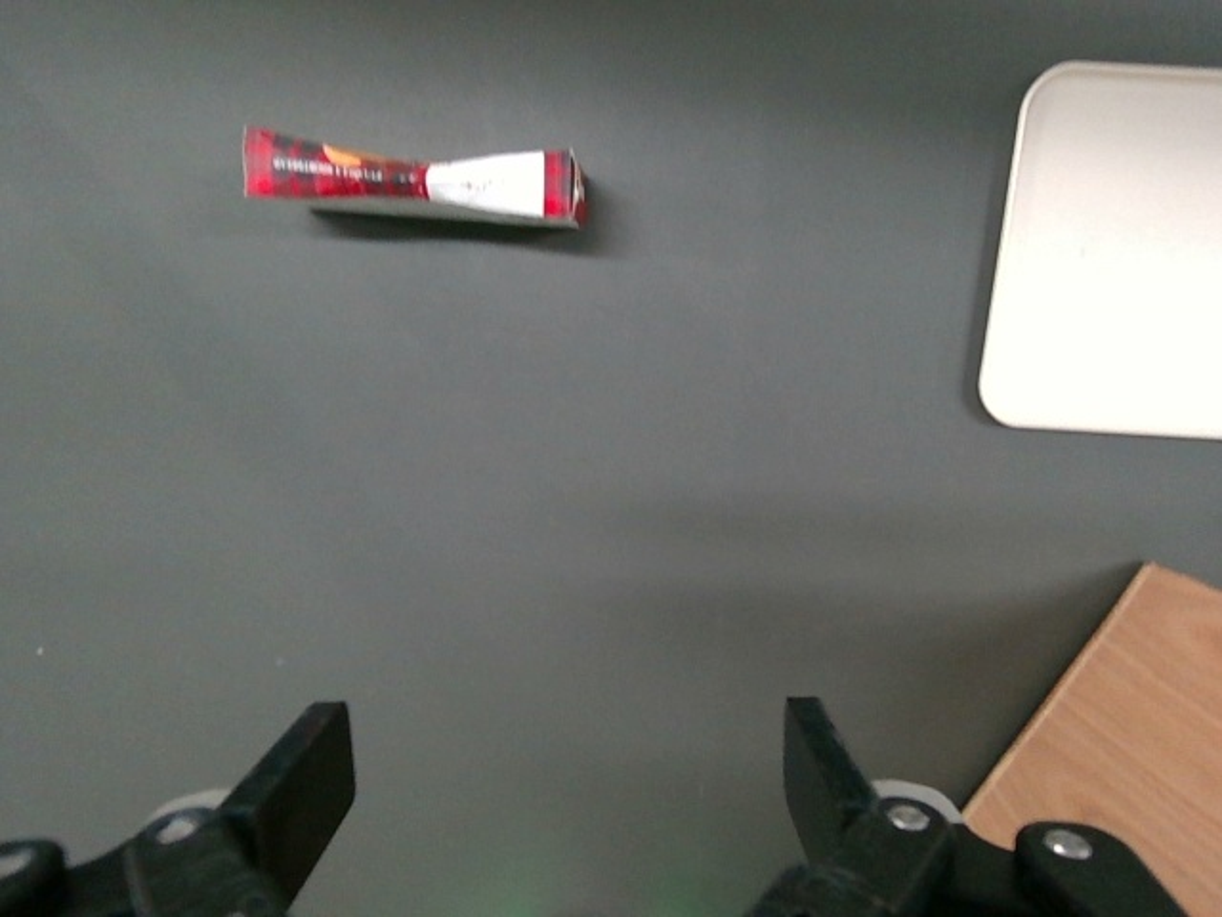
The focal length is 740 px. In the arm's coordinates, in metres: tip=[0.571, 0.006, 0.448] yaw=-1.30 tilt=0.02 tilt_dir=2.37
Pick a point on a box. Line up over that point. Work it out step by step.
Box: at (411, 178)
Spot straight below the gripper: (609, 435)
Offset right in the image: about -0.117 m
Offset up in the image: about 0.179 m
Image right, in the arm's axes = (cos(yaw), sin(yaw)) = (cos(-1.30), sin(-1.30)) = (0.267, -0.964)
Image up, in the arm's axes = (-sin(yaw), cos(yaw)) = (0.964, 0.267)
Move = offset right * image right + offset up * image up = -0.117 * (0.267, -0.964) + 0.179 * (0.964, 0.267) = (0.141, 0.161) m
Target = tip + move = (0.571, 0.006) + (0.141, 0.161) = (0.712, 0.167) m
Distance to move = sqrt(0.141^2 + 0.161^2) = 0.214 m
Lined up before moving (within 0.02 m)? 0.214 >= 0.02, so no
